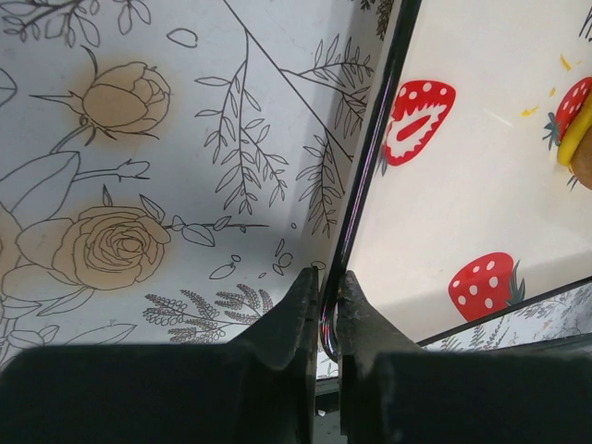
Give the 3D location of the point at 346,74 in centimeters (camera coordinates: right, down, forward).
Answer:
(1.6, -4.6, 12.3)

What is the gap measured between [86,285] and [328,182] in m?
0.080

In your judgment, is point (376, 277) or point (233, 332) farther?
point (376, 277)

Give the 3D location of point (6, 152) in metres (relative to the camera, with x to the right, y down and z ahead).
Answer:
(-0.061, -0.015, 0.090)

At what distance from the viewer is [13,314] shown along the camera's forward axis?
106 millimetres

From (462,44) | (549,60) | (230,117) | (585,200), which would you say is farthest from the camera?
(585,200)

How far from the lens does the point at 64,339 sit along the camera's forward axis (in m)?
0.117

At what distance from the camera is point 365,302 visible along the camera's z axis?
0.105 meters

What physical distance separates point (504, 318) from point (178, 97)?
0.933 feet

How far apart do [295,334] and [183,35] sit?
0.074 meters

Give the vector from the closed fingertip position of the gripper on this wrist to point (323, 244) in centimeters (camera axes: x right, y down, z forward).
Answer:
(-0.1, -1.2, 0.3)

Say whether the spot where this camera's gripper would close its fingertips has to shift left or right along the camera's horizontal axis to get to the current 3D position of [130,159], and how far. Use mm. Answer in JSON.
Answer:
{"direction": "left", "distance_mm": 53}

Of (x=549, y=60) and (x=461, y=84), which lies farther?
(x=549, y=60)

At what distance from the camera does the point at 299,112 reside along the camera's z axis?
0.121 meters

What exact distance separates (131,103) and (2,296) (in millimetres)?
57

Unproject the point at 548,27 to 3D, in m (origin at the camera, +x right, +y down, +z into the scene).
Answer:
(0.106, -0.082, 0.157)

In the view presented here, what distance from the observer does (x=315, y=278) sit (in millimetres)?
127

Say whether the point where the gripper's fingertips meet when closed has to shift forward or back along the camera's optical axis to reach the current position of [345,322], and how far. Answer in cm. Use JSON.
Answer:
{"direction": "back", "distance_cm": 5.8}

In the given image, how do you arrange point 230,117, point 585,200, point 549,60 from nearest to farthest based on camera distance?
point 230,117
point 549,60
point 585,200

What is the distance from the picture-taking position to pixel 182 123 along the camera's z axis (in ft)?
0.347

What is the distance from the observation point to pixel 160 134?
10.4 centimetres

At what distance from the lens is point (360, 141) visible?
136 mm

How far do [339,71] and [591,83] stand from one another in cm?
16.3

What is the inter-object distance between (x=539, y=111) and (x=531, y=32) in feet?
0.143

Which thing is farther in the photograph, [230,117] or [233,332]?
[233,332]

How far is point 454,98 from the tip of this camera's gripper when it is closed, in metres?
0.084

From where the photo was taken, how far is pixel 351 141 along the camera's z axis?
13.6 cm
